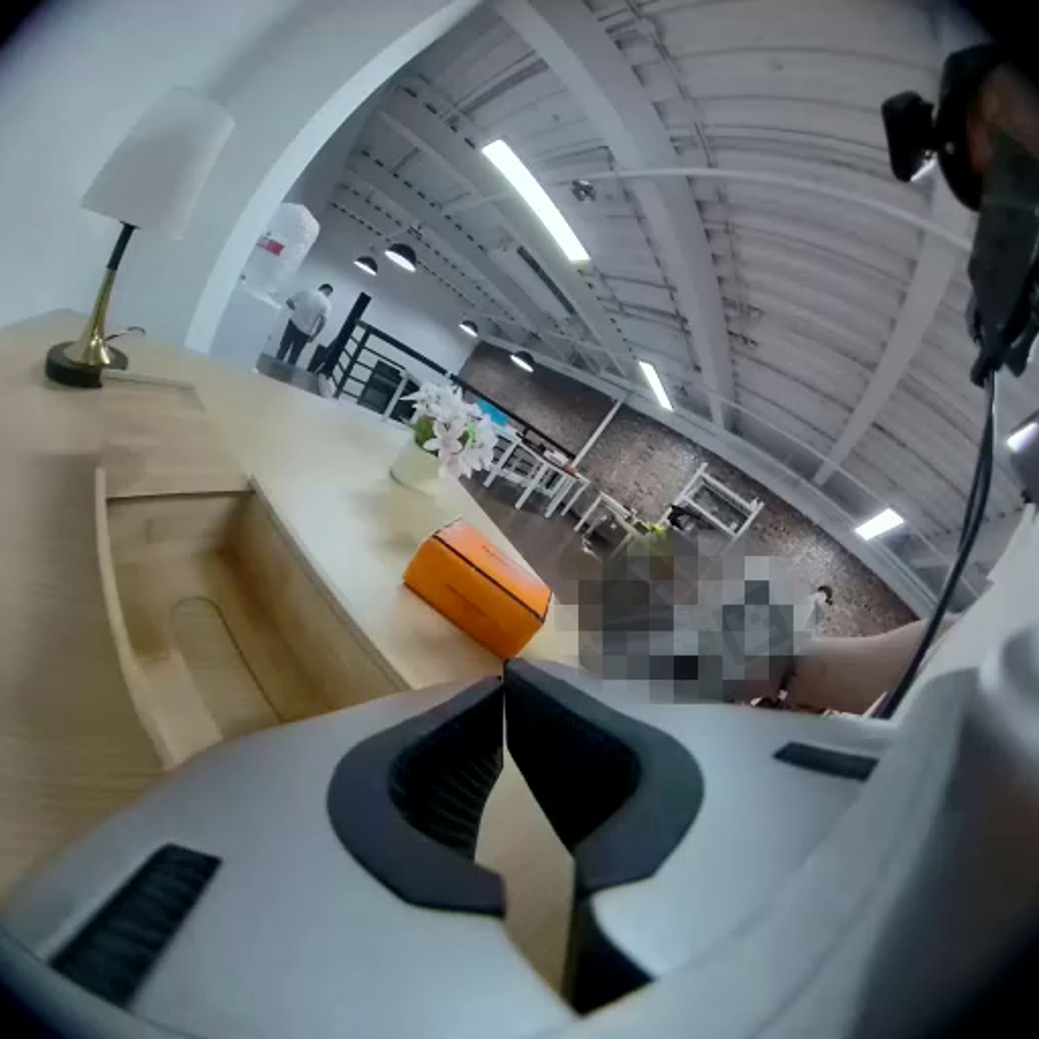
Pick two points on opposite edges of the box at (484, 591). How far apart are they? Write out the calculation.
Physical size: about 15.5 cm
Edges: (423, 545), (537, 632)
Size in the image = sqrt((537 - 423)^2 + (632 - 545)^2) = 143 px
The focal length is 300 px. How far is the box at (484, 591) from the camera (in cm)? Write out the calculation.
Distance = focal length * physical size / size in the image = 300 * 15.5 / 143 = 32.5 cm
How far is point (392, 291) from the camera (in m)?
4.153
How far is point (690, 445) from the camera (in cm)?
411.0
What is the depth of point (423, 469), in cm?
54.7
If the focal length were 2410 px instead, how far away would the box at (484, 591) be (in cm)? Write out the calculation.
Distance = focal length * physical size / size in the image = 2410 * 15.5 / 143 = 261.2 cm
